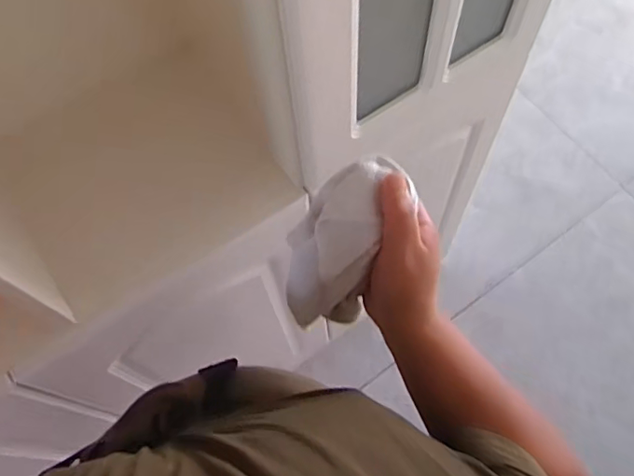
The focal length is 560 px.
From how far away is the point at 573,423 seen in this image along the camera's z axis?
1423 millimetres

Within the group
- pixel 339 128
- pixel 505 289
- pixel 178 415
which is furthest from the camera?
pixel 505 289

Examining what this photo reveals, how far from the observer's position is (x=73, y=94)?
2.607 feet

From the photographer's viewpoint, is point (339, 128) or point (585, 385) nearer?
point (339, 128)

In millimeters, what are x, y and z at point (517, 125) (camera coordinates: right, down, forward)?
(656, -367, 1769)

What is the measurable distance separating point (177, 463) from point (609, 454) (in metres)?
1.44

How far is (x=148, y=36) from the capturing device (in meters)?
0.79

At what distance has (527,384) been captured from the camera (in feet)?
4.71

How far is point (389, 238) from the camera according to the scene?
0.41 metres

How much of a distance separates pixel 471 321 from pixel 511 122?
674 millimetres

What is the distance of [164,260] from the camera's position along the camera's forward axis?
2.786ft

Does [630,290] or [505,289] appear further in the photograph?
[505,289]

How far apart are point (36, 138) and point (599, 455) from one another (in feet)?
4.87

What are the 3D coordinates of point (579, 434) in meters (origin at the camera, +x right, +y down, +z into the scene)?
(0.697, 0.522, 1.429)

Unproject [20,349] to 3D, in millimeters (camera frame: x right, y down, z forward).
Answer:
(-344, 130, 678)

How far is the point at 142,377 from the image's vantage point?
2.565 ft

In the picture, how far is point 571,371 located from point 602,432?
173 millimetres

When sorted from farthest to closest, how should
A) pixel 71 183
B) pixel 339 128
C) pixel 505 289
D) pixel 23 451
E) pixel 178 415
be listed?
1. pixel 505 289
2. pixel 71 183
3. pixel 23 451
4. pixel 339 128
5. pixel 178 415

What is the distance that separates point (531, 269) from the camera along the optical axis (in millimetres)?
1471

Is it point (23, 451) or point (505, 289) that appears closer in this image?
point (23, 451)

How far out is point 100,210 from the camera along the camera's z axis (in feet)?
2.75

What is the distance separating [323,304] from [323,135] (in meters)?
0.22

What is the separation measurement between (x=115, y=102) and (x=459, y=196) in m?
0.64
